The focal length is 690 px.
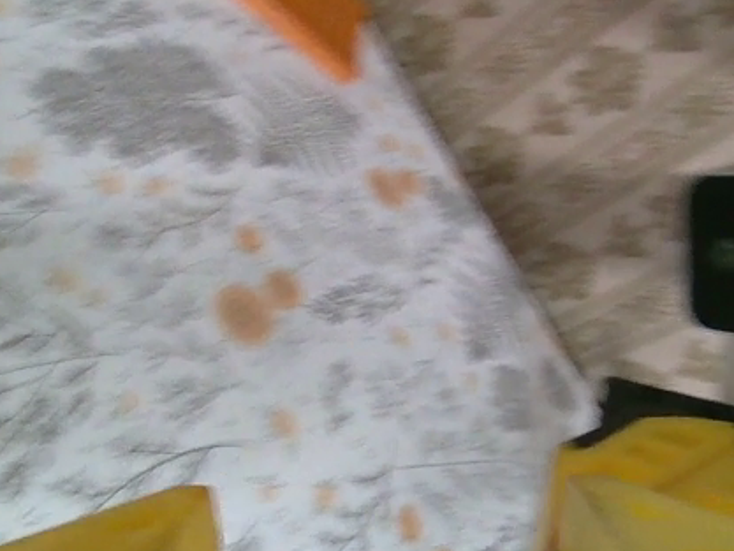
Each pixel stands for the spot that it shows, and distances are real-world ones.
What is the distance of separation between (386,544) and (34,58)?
0.344 metres

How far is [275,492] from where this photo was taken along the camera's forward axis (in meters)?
0.368

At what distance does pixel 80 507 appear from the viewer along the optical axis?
29.3 centimetres

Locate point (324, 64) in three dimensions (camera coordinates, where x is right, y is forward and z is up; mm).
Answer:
(-37, 600, 185)

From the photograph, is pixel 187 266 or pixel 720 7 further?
pixel 720 7

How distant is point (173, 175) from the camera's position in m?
0.422

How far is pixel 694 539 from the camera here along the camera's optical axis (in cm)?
7.6

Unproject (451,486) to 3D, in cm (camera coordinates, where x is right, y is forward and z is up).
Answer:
(5.8, 47.4, -14.4)

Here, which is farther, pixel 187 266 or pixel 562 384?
pixel 562 384

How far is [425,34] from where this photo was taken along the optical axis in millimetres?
735

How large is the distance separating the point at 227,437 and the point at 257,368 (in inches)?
1.94

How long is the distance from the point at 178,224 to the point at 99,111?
0.080 m

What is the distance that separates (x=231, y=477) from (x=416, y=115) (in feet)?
1.489

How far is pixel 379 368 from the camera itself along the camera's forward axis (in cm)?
47.8

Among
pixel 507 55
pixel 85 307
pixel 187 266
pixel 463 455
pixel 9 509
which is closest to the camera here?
pixel 9 509

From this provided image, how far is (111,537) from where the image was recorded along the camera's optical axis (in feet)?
0.261

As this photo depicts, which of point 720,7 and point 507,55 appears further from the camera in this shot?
point 507,55

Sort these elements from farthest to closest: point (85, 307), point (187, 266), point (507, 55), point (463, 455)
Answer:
point (507, 55) > point (463, 455) > point (187, 266) > point (85, 307)

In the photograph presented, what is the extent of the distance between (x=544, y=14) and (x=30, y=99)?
49.2 centimetres

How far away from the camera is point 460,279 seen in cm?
61.6

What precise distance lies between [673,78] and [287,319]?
16.99 inches

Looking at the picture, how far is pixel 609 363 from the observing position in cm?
70.5

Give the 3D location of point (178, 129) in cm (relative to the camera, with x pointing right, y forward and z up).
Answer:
(-12.1, 44.3, 9.4)
